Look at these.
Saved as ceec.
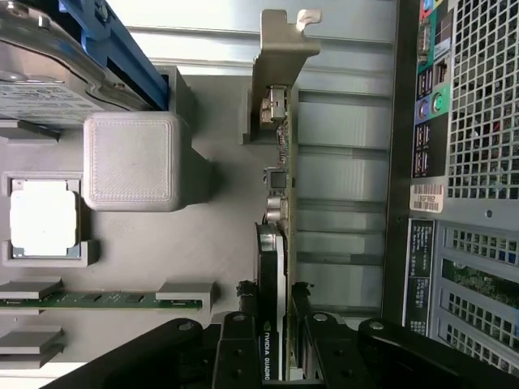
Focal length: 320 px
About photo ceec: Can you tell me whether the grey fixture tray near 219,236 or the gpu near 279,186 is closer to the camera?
The gpu.
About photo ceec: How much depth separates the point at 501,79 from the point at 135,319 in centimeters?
Roughly 8.4 centimeters.
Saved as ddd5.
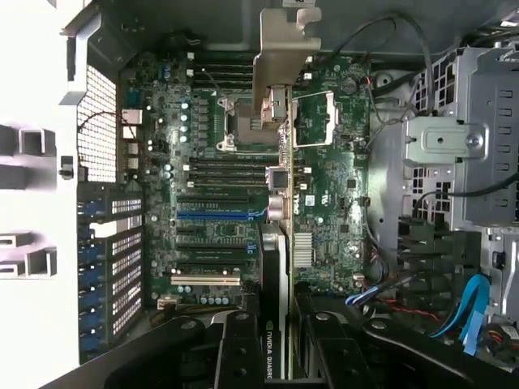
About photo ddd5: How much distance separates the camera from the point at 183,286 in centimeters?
Roughly 40.7 centimeters.
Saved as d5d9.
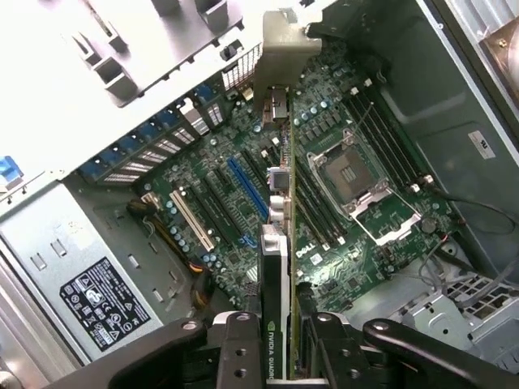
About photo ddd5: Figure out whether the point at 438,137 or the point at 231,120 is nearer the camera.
The point at 438,137.
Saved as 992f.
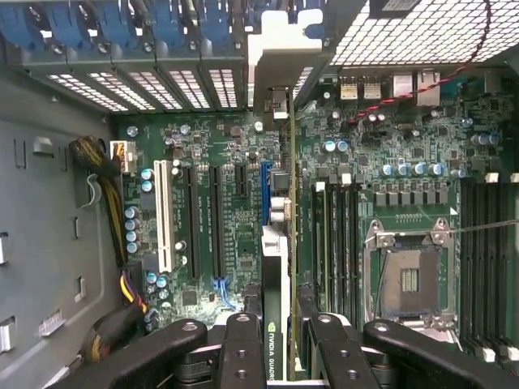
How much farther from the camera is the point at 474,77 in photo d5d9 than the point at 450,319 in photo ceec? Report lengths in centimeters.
5.9 centimeters.
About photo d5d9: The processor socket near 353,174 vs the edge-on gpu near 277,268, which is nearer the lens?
The edge-on gpu.
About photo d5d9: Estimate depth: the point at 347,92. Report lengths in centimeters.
Roughly 40.4 centimeters.
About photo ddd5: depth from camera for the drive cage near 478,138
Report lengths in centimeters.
Roughly 33.9 centimeters.
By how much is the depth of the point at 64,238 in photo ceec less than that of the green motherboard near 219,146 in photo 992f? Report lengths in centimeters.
4.2 centimeters.
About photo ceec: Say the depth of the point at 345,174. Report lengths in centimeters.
Roughly 23.9 centimeters.
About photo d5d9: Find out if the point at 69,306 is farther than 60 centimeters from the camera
No.
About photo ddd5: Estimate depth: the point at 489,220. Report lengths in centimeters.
Roughly 34.0 centimeters.
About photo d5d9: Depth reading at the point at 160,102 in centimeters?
Roughly 25.4 centimeters.
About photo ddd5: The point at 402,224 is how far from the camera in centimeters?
Roughly 37.0 centimeters.
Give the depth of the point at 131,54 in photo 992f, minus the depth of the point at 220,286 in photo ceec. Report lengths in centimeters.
-8.9 centimeters.
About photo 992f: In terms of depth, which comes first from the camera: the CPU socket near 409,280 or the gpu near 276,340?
The gpu.
